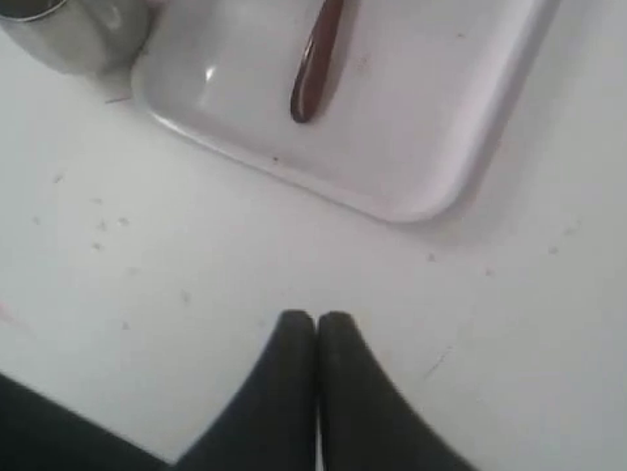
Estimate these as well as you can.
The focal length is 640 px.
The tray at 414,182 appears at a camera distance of 345mm.
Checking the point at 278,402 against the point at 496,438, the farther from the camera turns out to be the point at 496,438.
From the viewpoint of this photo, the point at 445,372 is 322mm away.
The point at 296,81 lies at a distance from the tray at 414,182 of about 86mm.
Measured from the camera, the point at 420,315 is 330mm away.
